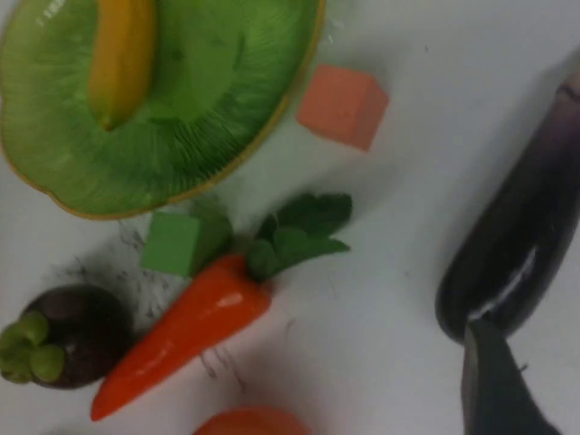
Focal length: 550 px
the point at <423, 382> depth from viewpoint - 279 mm
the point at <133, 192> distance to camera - 354 mm
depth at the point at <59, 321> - 322 mm
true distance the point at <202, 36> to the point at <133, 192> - 116 mm
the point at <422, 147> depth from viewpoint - 301 mm
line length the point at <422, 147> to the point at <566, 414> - 153 mm
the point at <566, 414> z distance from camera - 248 mm
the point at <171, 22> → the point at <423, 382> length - 290 mm
